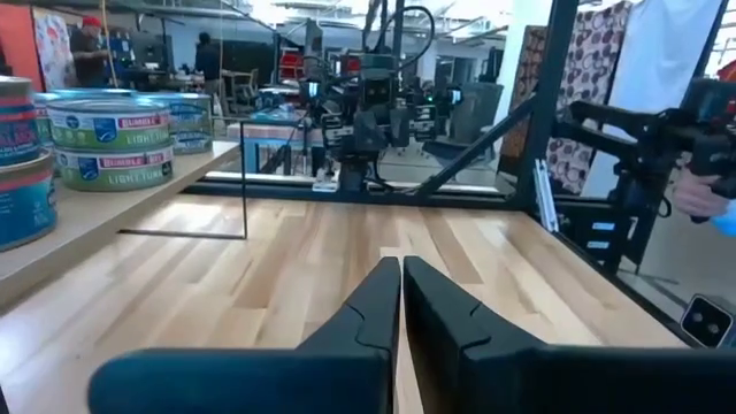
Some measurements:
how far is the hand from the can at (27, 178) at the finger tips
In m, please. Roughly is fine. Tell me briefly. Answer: The straight-line distance between the gripper tips and the can at (27, 178) is 0.21 meters.
